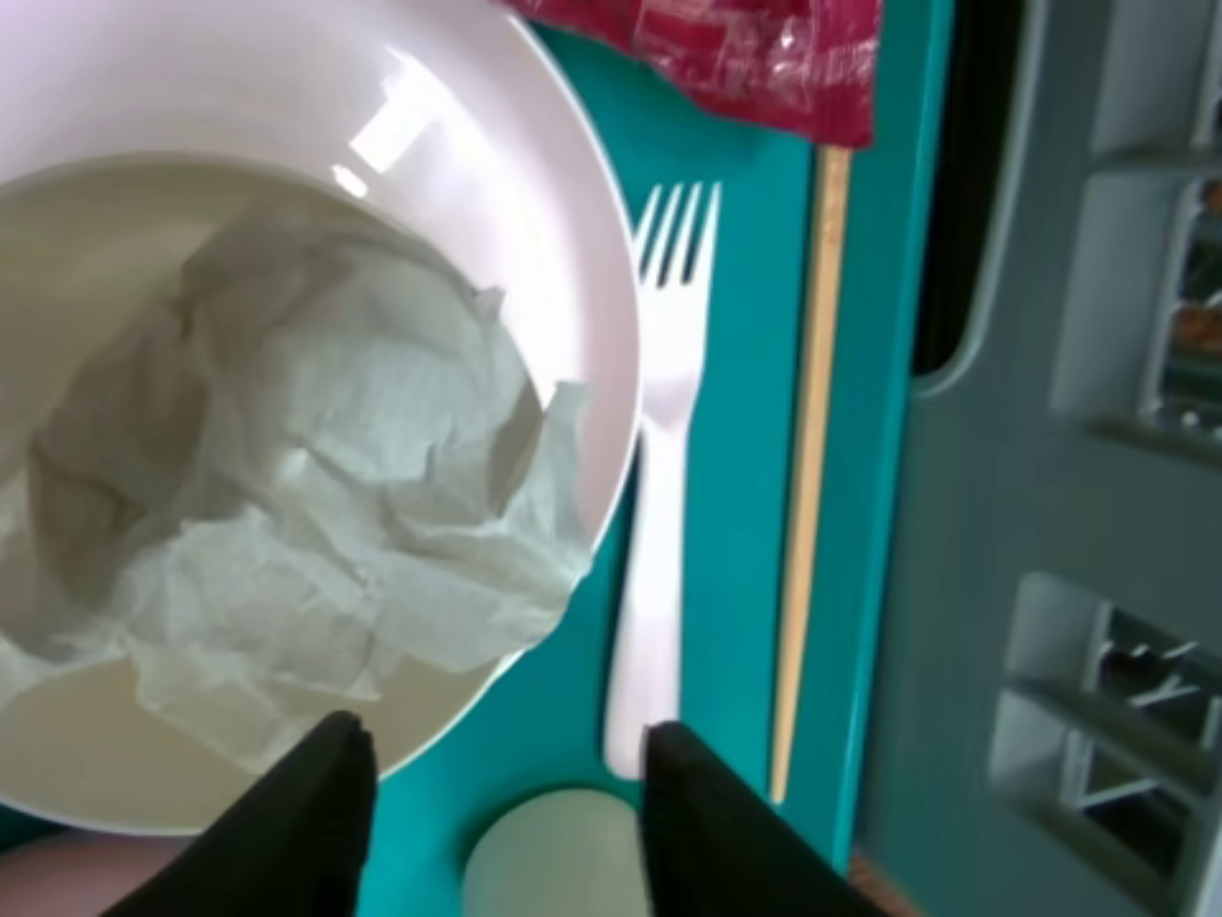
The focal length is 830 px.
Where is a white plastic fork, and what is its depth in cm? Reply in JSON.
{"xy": [673, 276], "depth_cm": 18.9}
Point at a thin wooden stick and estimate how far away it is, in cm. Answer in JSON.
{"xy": [831, 179], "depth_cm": 19.3}
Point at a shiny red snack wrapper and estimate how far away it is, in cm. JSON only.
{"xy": [770, 59], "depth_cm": 16.2}
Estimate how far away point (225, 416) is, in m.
0.115
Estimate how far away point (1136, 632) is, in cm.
17.3
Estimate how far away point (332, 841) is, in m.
0.077
